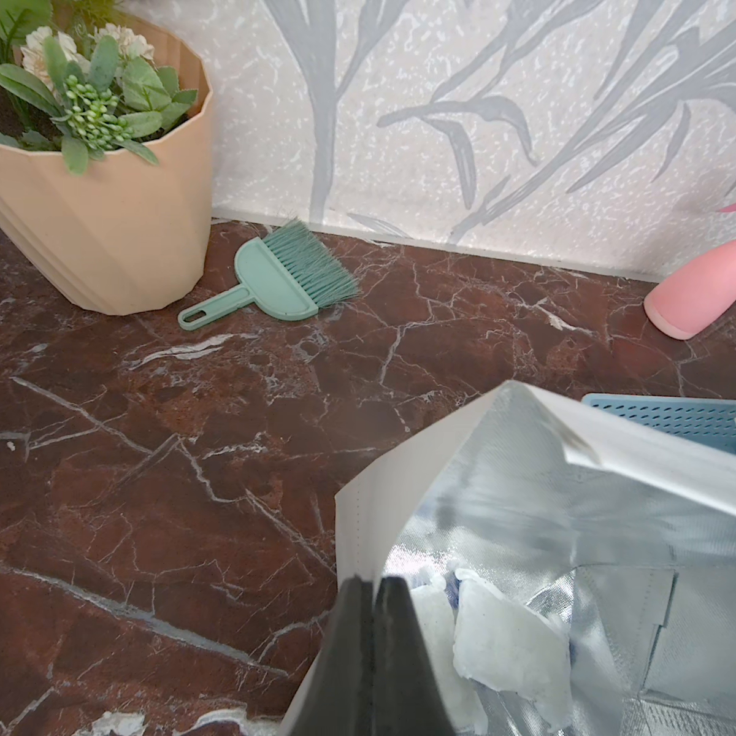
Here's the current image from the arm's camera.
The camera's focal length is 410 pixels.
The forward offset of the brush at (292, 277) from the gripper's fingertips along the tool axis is 41 centimeters.
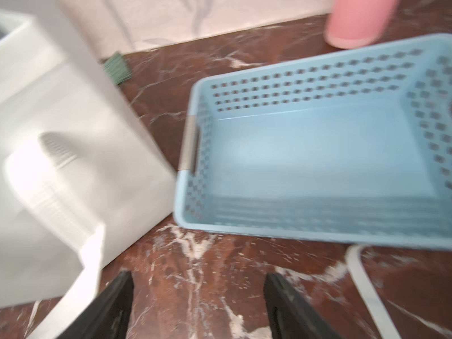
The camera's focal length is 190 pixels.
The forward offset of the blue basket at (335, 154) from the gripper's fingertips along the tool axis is 19 centimeters.
